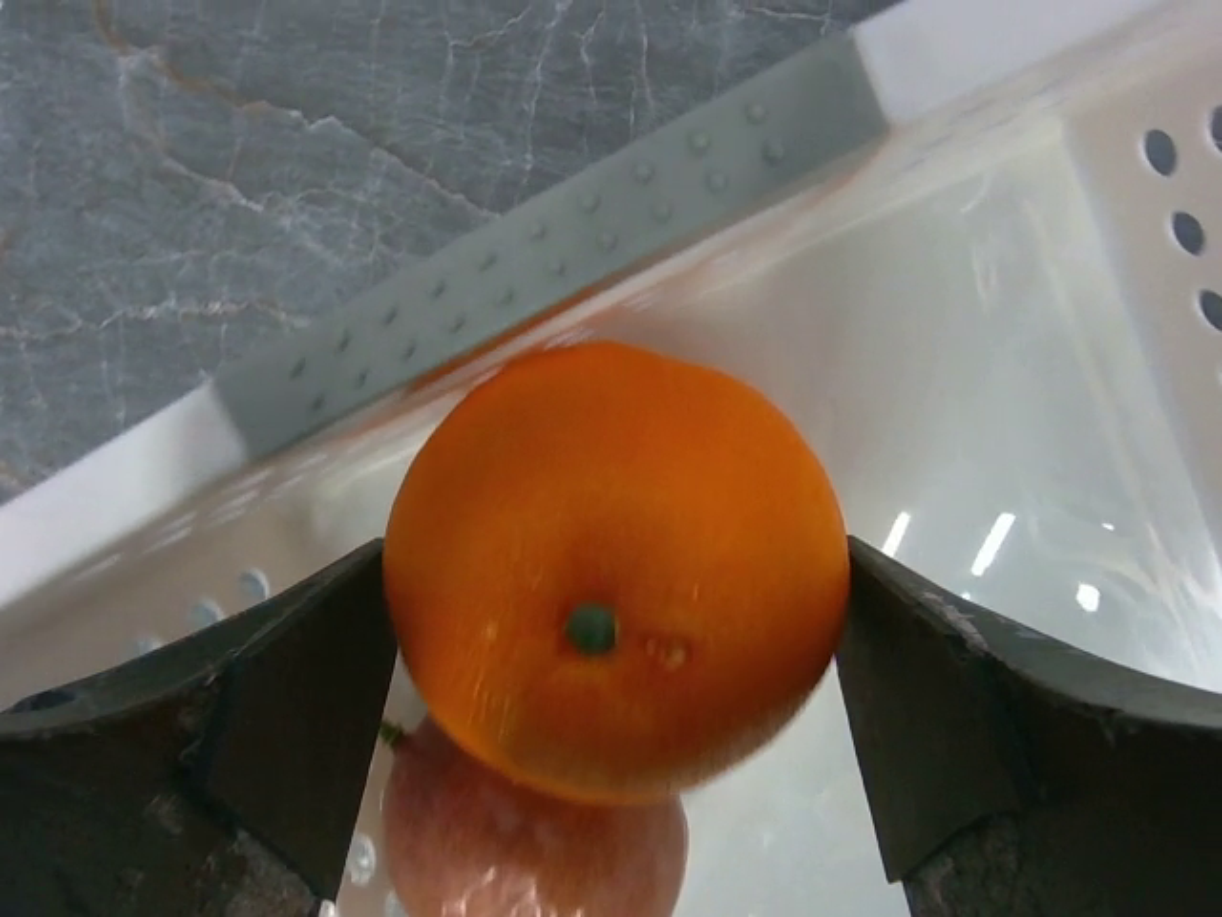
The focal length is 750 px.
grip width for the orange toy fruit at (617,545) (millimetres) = 70
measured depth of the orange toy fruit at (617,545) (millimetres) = 99
